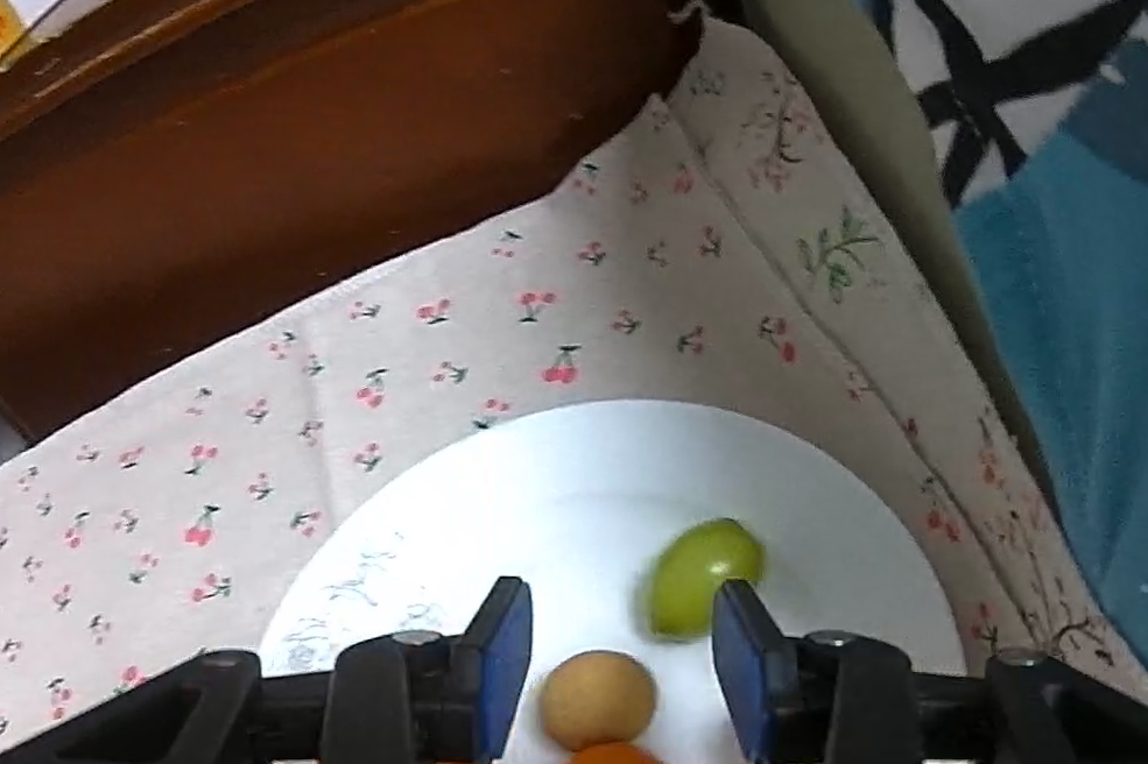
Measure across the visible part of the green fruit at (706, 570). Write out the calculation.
True size ≈ 3.7 cm
Edges: (652, 627), (745, 530)
Size in pixels = √((745 - 652)² + (627 - 530)²) = 134 px
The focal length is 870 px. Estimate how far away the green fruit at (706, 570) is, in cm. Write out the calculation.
Distance from the camera = focal length · true size / size in pixels = 870 · 3.7 / 134 = 24.0 cm
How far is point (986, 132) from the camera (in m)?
0.136
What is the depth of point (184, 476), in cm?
32.8
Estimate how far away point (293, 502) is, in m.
0.306
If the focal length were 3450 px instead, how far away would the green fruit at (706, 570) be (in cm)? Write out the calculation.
Distance from the camera = focal length · true size / size in pixels = 3450 · 3.7 / 134 = 95.3 cm
